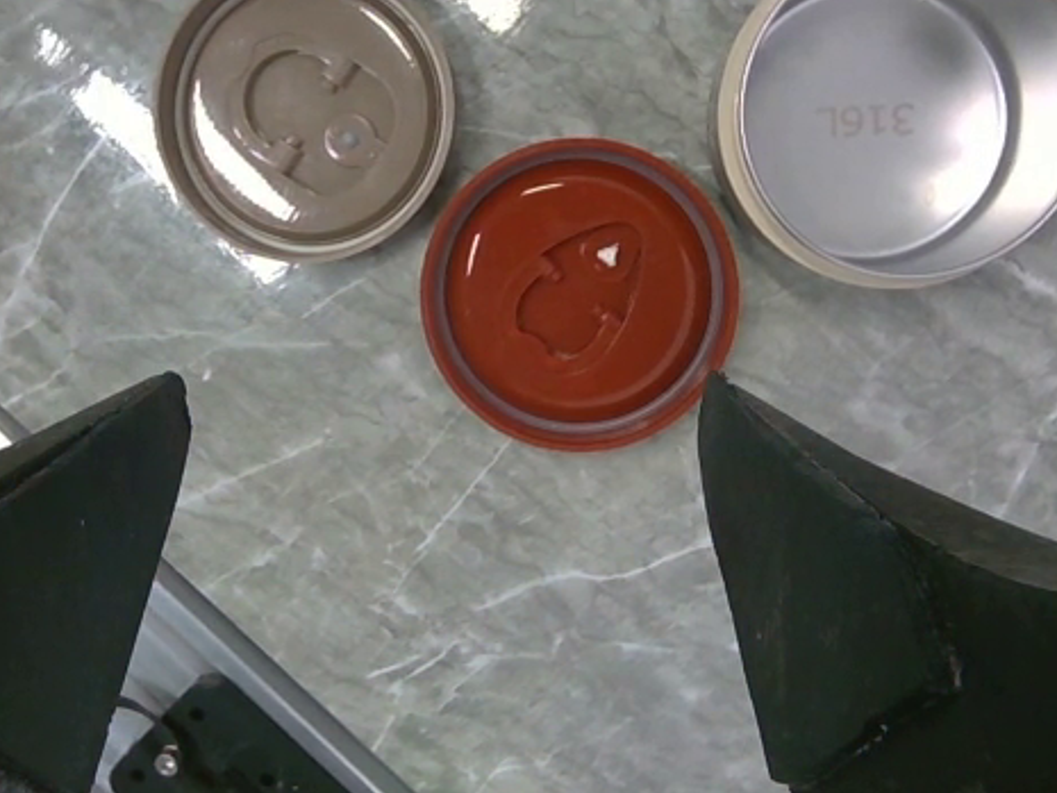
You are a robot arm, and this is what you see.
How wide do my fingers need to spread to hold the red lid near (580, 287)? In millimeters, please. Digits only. 117
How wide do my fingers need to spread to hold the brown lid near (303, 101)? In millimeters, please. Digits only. 114
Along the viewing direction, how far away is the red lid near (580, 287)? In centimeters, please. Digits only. 34.4
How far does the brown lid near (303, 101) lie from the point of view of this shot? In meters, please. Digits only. 0.349
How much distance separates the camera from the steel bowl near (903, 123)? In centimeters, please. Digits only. 32.5
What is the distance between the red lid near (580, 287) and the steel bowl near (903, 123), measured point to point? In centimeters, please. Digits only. 13.2
